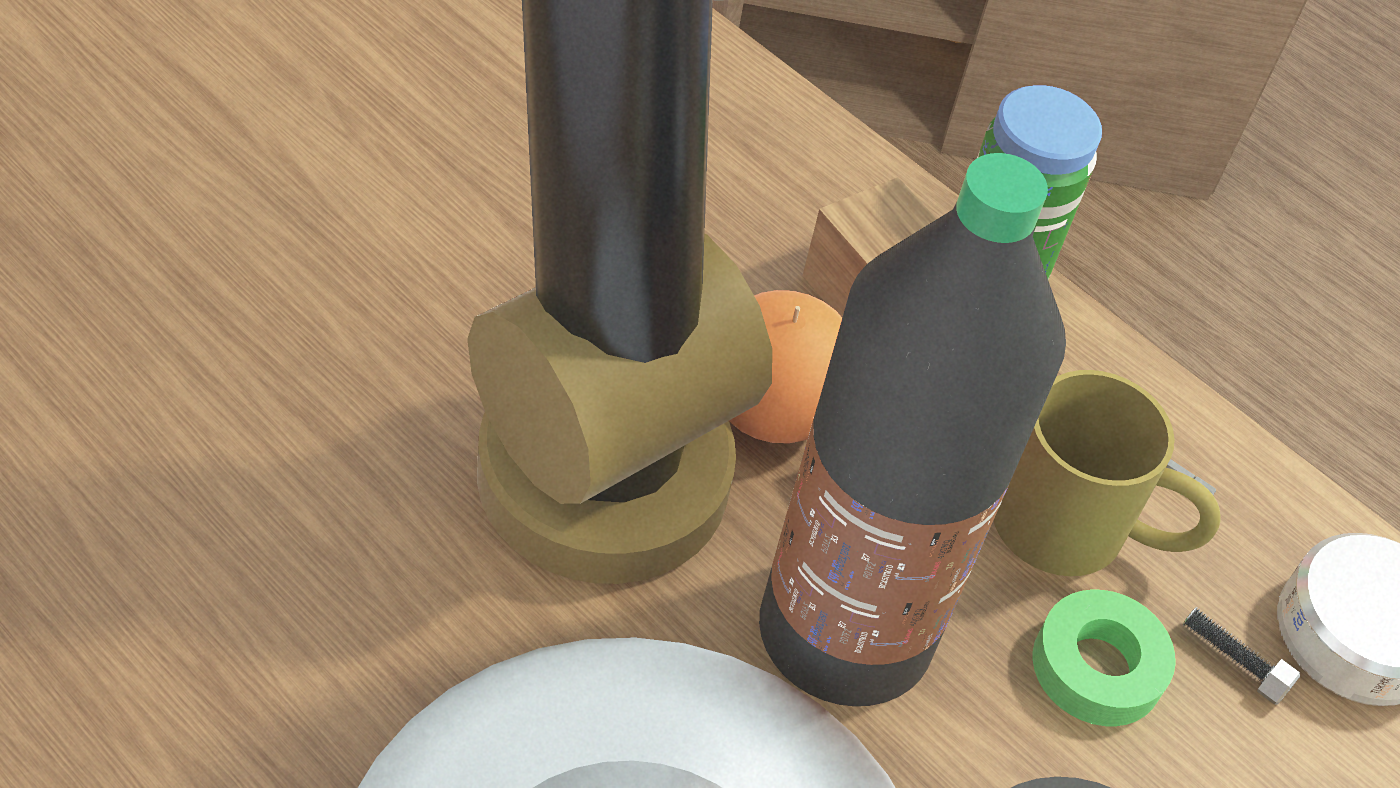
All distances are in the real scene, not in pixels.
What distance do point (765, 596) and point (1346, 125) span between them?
5.527 ft

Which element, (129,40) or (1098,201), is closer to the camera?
(129,40)

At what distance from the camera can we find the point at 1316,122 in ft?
7.603

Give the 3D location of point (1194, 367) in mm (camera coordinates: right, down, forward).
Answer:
(544, -29, 2036)

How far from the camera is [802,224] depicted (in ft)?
3.535

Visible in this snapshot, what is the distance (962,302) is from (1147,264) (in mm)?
1503

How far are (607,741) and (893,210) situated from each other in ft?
1.126

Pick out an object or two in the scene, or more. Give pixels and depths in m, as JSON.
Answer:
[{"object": "bolt", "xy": [1268, 674], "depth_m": 0.908}]

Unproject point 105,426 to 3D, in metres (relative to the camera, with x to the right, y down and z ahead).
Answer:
(-0.299, 0.016, 0.930)

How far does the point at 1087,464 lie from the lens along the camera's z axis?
97.8 cm

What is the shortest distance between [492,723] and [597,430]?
0.475 ft

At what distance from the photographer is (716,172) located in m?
1.095

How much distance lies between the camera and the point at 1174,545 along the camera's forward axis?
0.933 meters

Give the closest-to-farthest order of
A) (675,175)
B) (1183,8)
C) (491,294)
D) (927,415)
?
(927,415)
(675,175)
(491,294)
(1183,8)

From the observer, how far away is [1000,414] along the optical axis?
0.709 meters

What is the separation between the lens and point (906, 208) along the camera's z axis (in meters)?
1.018

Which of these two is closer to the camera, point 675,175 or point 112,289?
point 675,175

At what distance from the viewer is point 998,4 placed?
6.616ft
